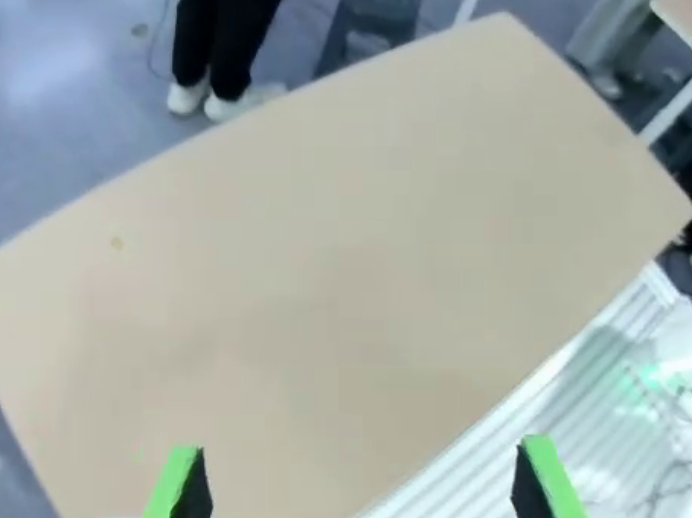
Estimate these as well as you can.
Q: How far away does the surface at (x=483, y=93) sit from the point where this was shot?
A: 0.987 metres, roughly.
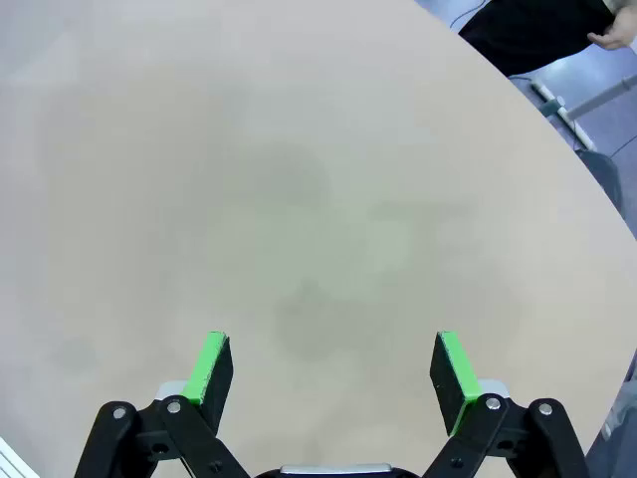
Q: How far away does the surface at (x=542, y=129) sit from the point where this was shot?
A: 0.329 metres, roughly.
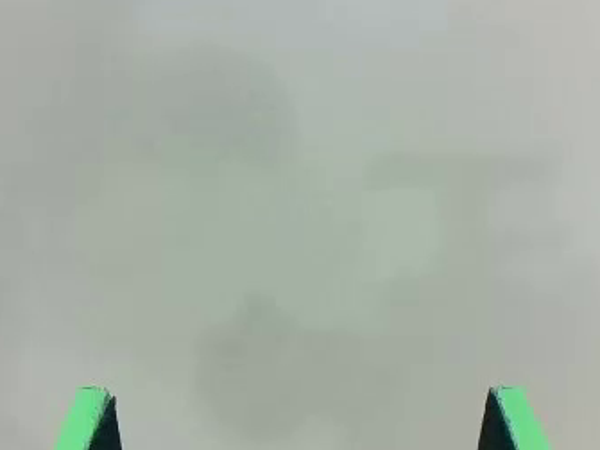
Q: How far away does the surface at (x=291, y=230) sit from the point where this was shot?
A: 0.271 metres, roughly.
